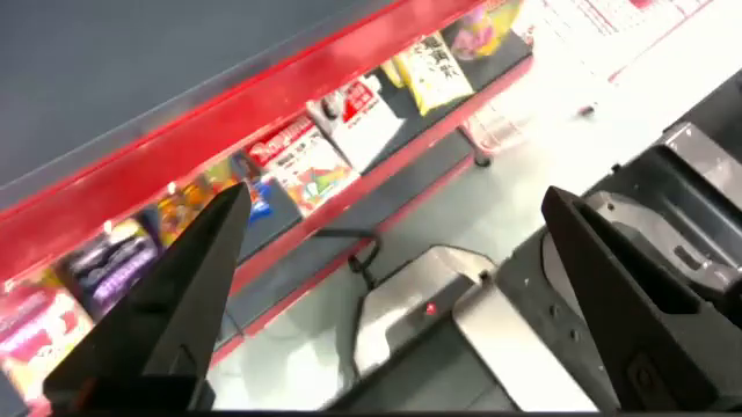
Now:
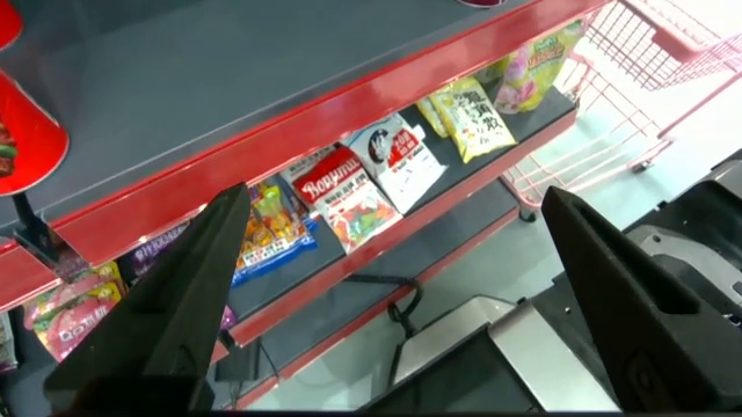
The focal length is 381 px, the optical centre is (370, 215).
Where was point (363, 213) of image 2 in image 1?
[319, 174]
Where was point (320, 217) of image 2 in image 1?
[273, 180]
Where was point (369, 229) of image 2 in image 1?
[325, 191]
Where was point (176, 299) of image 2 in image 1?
on the gripper
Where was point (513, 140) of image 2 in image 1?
[470, 89]
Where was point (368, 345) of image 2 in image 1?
[330, 297]
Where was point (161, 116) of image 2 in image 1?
[64, 103]
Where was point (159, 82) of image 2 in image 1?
[54, 57]
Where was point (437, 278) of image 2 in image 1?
[396, 228]
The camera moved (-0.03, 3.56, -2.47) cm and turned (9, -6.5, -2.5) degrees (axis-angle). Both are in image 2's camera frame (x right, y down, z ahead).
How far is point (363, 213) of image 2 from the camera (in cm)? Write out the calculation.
Same point in image 1: (319, 174)
Lens distortion: small
Corrected for the turn = (319, 174) rotated by (-9, 6.5, 2.5) degrees = (363, 233)
Shift in y = 233 − 213 = 20 px
Pixels from centre = 233 − 215 = 18 px
Depth = (focal length × move down − pixels from centre × move ahead) / shift = (381 × 3.56 − 18 × (-2.47)) / 20 = (1356.36 − (-44.46)) / 20 = 1400.82 / 20 = 70.0 cm
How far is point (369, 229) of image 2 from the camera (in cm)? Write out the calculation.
Same point in image 1: (325, 191)
Lens distortion: small
Corrected for the turn = (325, 191) rotated by (-9, 6.5, 2.5) degrees = (368, 250)
Shift in y = 250 − 229 = 21 px
Pixels from centre = 250 − 215 = 35 px
Depth = (focal length × move down − pixels from centre × move ahead) / shift = (381 × 3.56 − 35 × (-2.47)) / 21 = (1356.36 − (-86.45)) / 21 = 1442.81 / 21 = 68.7 cm
